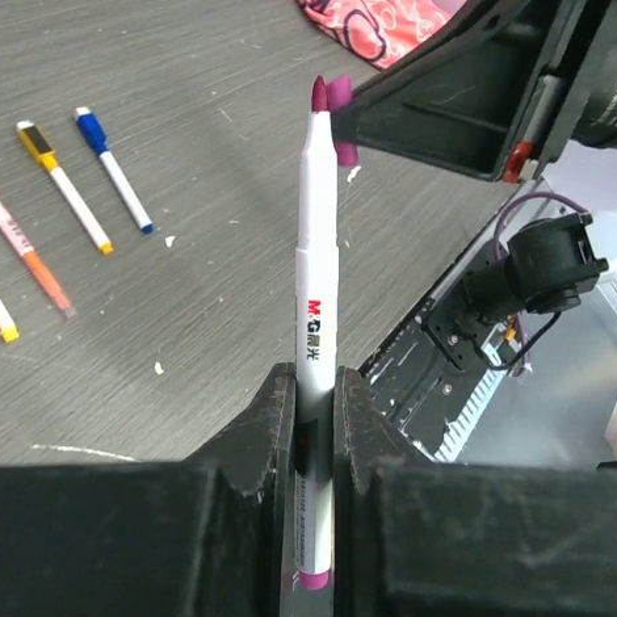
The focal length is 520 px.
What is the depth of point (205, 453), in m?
0.085
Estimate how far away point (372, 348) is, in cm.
50.1
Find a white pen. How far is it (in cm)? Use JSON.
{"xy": [315, 263], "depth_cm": 11.4}
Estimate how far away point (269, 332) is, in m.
0.443
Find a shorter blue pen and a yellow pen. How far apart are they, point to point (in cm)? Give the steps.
Shorter blue pen: pixel (91, 130), depth ≈ 39.7 cm
Yellow pen: pixel (33, 138), depth ≈ 37.2 cm
Difference in the image plane ≈ 3.5 cm
Depth difference = 39.7 - 37.2 = 2.5 cm
Distance = √(difference in the image plane² + depth difference²) = √(3.5² + 2.5²) = 4.3 cm
